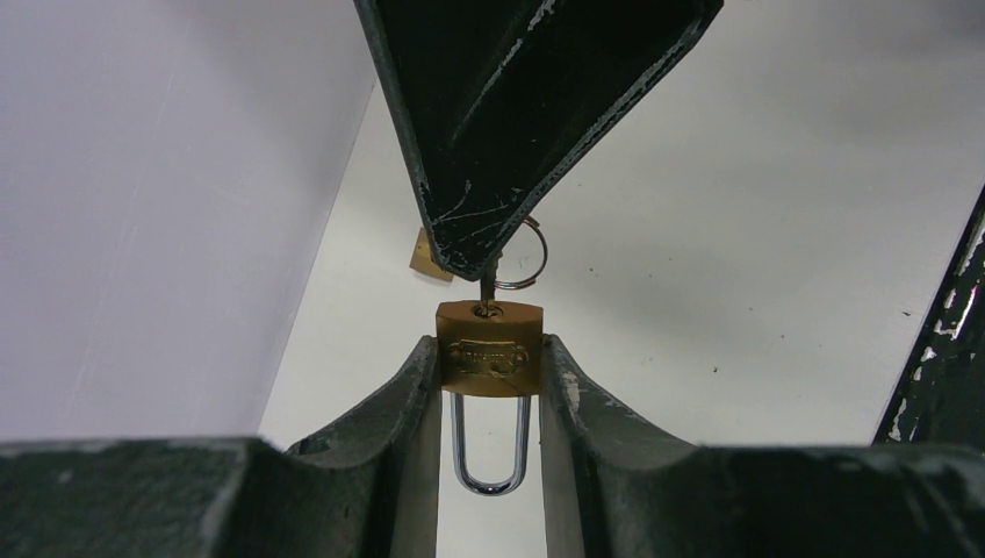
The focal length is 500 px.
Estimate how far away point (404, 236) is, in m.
0.63
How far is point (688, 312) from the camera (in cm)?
38.3
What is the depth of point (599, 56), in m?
0.10
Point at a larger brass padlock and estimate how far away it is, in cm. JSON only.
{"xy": [490, 336], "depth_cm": 13.7}
